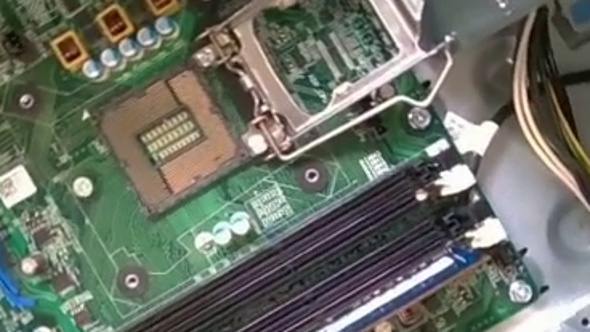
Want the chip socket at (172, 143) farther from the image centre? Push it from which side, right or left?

right

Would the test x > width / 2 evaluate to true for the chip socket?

no

